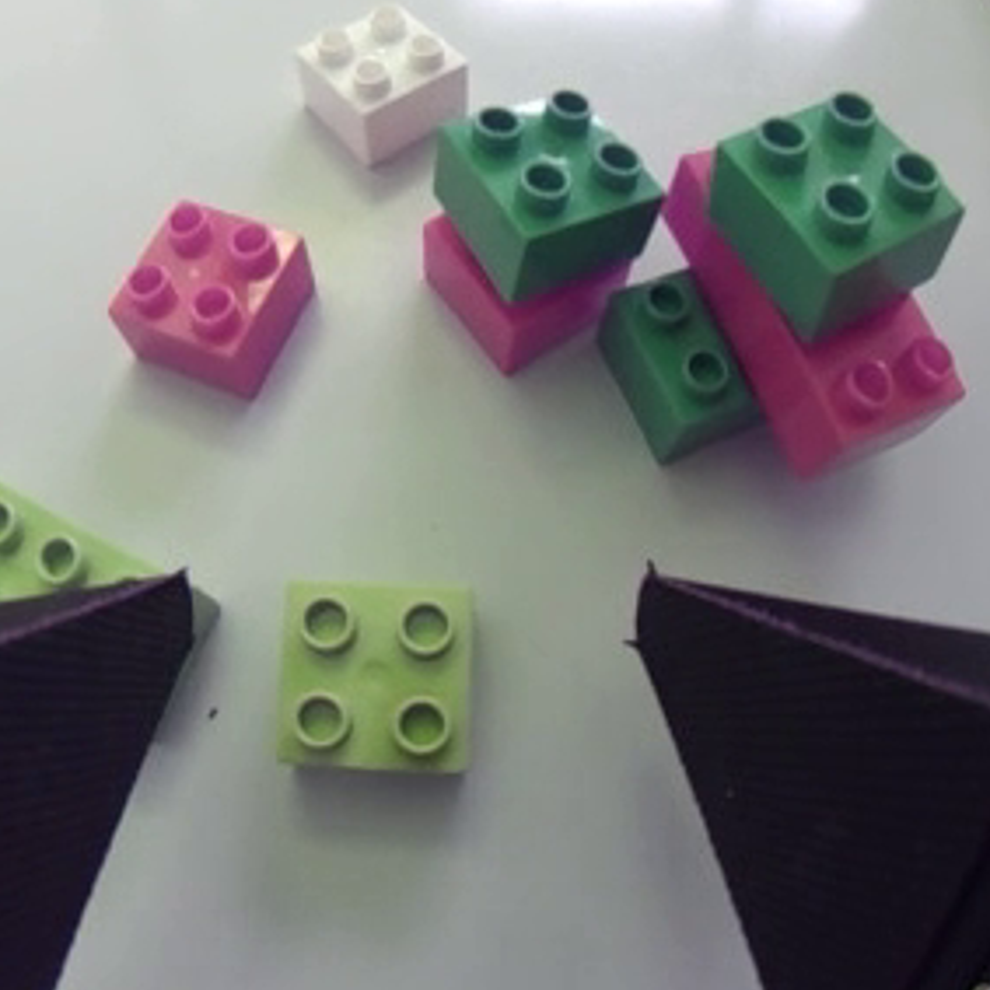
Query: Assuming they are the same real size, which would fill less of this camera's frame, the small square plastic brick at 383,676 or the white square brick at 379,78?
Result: the white square brick
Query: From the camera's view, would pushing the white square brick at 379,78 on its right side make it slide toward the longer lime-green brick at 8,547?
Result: yes
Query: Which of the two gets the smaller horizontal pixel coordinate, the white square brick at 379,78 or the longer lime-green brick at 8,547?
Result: the longer lime-green brick
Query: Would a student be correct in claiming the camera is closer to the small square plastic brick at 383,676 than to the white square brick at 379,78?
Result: yes
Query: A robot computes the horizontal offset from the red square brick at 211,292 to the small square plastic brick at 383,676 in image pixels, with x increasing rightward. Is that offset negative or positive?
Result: positive
